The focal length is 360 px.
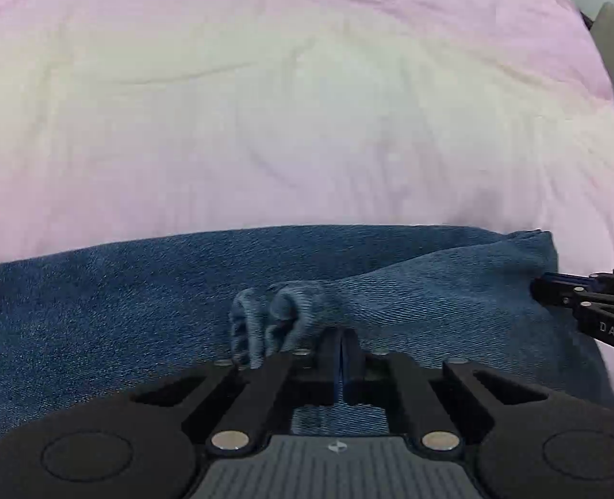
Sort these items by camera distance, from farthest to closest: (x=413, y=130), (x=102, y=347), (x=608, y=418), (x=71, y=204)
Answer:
1. (x=413, y=130)
2. (x=71, y=204)
3. (x=102, y=347)
4. (x=608, y=418)

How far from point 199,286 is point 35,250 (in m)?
0.11

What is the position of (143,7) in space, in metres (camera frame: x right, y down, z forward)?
(-0.171, -0.238, 0.272)

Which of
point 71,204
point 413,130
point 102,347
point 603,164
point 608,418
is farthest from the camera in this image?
point 603,164

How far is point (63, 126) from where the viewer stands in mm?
204

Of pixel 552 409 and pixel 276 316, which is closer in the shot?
pixel 552 409

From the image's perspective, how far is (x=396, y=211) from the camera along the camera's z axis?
0.754ft

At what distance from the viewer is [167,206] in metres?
0.20

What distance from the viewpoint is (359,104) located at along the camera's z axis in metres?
0.26

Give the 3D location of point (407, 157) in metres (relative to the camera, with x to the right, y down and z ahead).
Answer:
(0.071, -0.066, 0.243)

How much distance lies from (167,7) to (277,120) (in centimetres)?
19.6

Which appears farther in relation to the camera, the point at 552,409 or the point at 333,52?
the point at 333,52

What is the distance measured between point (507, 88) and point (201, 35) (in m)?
0.33

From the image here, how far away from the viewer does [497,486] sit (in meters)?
0.04

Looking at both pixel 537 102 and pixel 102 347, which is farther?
pixel 537 102

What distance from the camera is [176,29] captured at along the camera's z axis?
0.26 m

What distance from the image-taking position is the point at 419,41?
33.6 centimetres

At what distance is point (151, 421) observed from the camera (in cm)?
6.4

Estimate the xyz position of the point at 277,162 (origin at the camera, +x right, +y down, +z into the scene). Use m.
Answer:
(-0.020, -0.056, 0.227)

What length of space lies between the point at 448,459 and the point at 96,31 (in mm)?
392

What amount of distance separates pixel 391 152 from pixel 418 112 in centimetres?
6.2

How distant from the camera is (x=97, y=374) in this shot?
140mm

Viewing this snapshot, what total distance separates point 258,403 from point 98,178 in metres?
0.19
